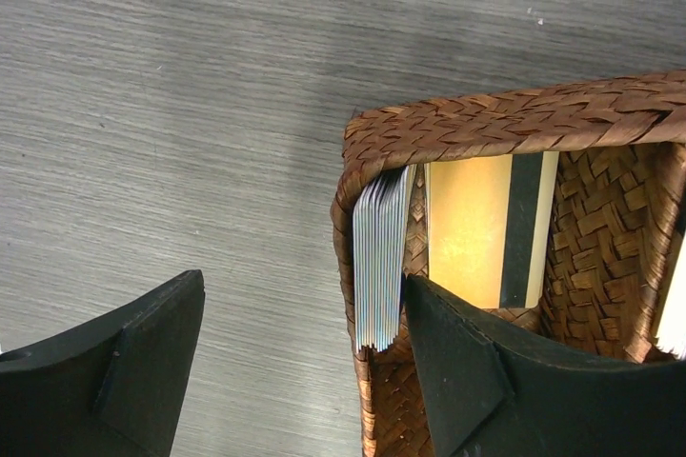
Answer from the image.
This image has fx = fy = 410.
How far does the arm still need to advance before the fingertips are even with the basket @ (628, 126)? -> 0.006 m
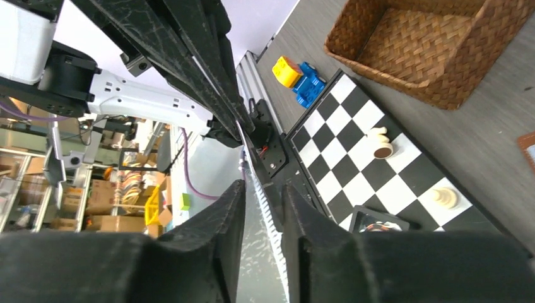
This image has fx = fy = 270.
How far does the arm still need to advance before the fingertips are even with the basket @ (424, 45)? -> 0.259 m
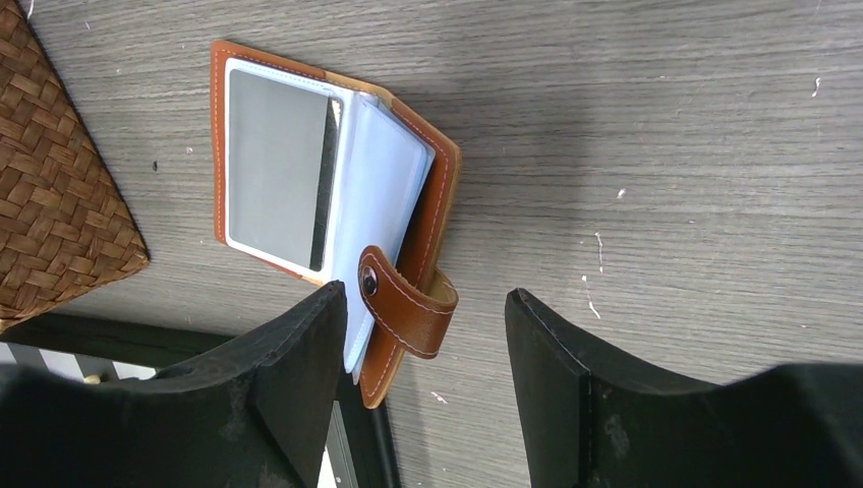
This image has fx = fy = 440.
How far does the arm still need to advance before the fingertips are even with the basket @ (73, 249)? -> 0.063 m
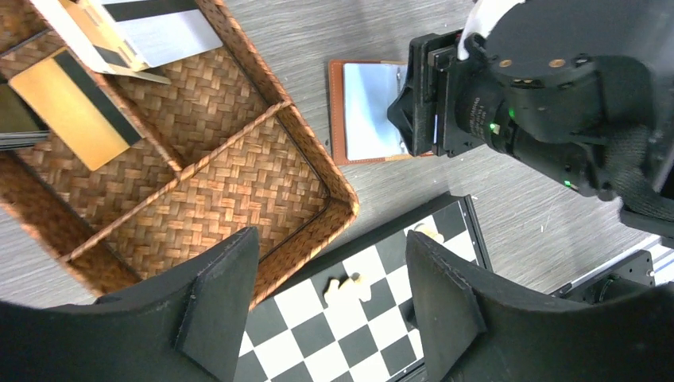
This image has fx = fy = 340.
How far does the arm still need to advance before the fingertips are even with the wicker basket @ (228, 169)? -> 0.144 m
